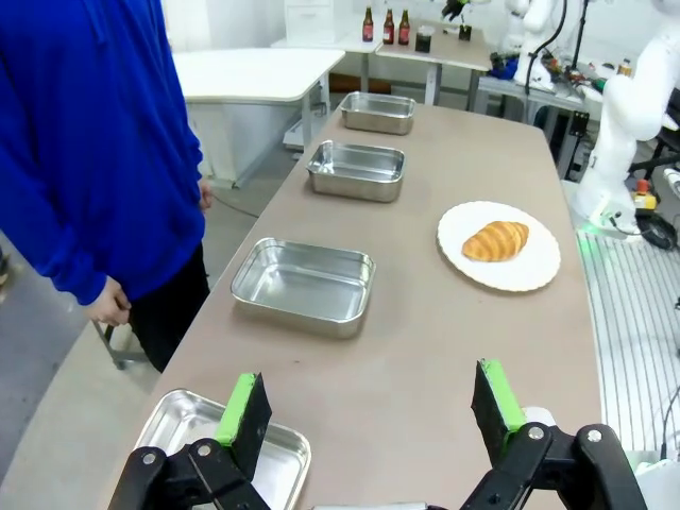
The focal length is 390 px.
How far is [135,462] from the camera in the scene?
3.27 inches

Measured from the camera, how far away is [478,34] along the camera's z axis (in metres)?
2.22

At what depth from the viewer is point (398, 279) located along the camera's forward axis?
0.59m

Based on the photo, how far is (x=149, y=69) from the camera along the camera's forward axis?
569 mm

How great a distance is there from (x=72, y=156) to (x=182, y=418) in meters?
0.44

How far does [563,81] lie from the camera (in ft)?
5.50

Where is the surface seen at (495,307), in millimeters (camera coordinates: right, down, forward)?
(235, 70, 547)

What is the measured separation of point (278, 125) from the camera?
2.61 meters

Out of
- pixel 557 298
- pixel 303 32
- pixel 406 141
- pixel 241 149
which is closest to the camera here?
pixel 557 298

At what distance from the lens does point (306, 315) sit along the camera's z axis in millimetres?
480

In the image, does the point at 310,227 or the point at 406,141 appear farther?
the point at 406,141

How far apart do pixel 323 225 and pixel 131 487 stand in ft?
2.02

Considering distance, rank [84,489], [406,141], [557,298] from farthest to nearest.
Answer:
[84,489] > [406,141] > [557,298]

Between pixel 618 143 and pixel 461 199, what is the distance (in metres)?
0.48

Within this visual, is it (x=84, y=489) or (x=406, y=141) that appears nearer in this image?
(x=406, y=141)

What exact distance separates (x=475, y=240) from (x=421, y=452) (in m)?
0.35

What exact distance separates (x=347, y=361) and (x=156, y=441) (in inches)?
10.28

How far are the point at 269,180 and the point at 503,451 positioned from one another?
237.1 cm

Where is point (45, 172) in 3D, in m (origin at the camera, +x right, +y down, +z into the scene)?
(-0.487, -0.146, 0.493)

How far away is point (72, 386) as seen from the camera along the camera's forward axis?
129.6 cm

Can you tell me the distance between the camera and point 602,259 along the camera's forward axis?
0.81 metres

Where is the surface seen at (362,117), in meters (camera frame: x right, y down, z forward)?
(0.056, -0.352, 0.902)

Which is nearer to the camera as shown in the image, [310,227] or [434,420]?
[434,420]
